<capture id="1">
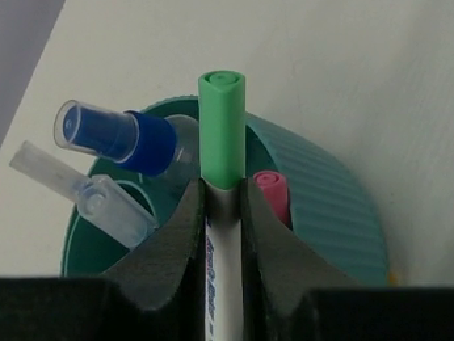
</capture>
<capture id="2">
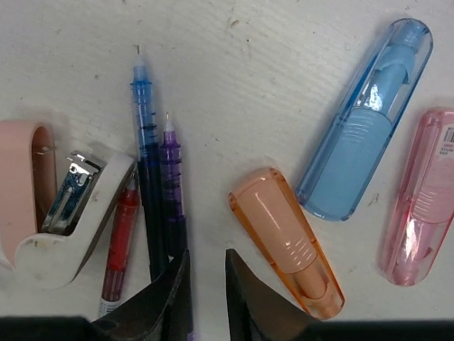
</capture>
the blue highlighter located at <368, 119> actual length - 3.3 inches
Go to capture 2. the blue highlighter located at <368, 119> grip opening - 1.0 inches
